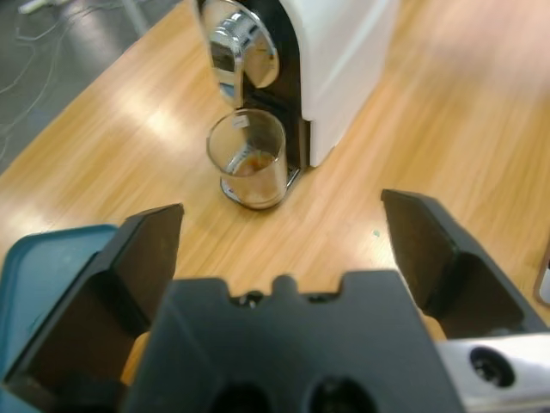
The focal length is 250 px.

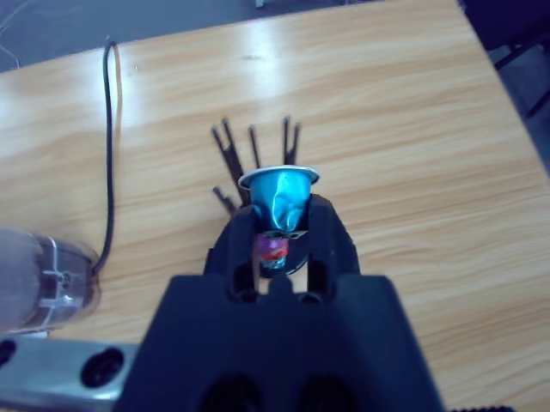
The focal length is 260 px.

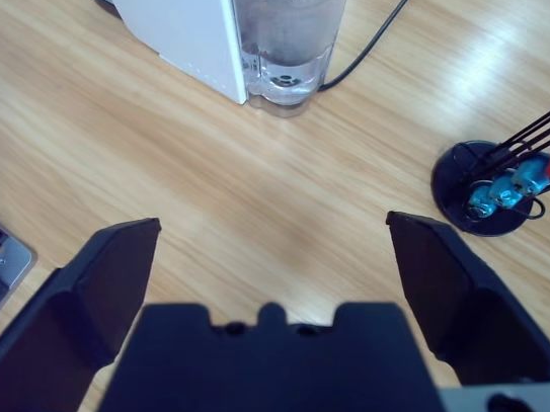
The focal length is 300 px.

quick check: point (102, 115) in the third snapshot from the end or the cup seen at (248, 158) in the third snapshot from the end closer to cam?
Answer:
The cup seen at (248, 158) in the third snapshot from the end.
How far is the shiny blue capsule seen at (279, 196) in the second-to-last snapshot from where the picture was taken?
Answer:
10.9 centimetres.
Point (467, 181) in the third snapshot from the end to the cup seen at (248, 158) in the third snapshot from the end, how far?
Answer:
27.4 centimetres.
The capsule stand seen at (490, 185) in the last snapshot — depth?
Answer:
28.9 centimetres.
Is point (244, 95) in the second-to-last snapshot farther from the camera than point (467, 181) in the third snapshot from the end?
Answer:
Yes.
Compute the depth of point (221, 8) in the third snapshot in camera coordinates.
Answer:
24.9 centimetres.
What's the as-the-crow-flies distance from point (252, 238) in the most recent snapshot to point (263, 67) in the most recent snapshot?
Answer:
16.9 centimetres.
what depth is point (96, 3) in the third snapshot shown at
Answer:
41.2 centimetres.
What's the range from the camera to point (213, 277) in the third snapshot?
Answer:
31.4 centimetres.
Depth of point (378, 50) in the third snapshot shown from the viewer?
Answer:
39.1 centimetres.
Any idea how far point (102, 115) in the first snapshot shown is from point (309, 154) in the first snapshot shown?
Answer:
34.3 centimetres.
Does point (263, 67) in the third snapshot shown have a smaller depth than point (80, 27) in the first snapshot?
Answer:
Yes.
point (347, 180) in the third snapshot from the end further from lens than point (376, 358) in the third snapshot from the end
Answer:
Yes.
